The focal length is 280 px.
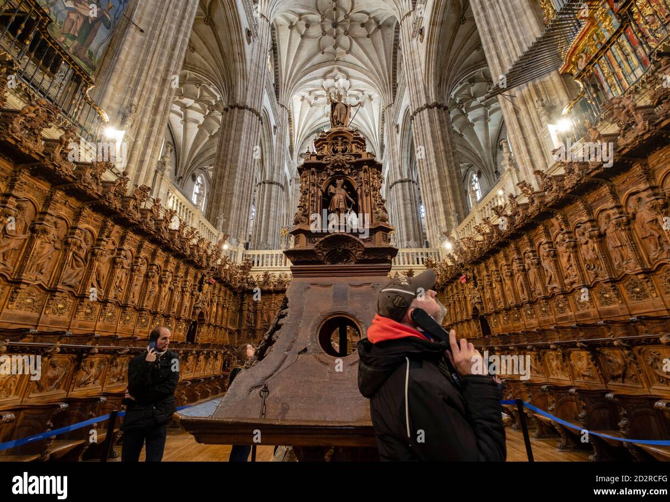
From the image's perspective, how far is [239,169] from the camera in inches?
588

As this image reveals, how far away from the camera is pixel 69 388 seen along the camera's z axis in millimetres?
4820

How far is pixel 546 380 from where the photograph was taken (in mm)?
5544

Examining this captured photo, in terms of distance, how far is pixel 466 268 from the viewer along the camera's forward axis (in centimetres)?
974

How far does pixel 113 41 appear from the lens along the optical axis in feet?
26.9

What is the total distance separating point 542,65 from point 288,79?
2698 centimetres

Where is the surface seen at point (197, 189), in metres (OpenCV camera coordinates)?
(-14.84, -6.65, 30.35)

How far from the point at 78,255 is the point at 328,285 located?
18.3ft

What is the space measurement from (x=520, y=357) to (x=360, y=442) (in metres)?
6.63

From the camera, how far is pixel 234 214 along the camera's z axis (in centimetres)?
1443

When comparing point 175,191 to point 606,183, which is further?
point 175,191

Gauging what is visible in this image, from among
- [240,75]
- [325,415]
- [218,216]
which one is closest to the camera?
[325,415]

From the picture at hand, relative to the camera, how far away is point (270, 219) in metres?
23.1

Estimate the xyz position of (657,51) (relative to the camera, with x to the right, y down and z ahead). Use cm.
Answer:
(534, -331, 449)

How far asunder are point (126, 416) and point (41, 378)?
308cm

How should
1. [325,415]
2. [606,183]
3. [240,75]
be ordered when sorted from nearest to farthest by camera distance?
[325,415], [606,183], [240,75]

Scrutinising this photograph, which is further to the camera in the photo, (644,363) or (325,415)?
(644,363)

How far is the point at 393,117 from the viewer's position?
27.0m

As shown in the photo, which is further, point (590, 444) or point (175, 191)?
point (175, 191)

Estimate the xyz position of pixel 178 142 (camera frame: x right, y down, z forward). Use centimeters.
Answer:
(-1496, -1043, 2684)

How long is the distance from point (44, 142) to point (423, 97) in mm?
17679

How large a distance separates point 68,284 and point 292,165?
31881 mm

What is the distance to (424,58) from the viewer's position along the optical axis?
56.8ft
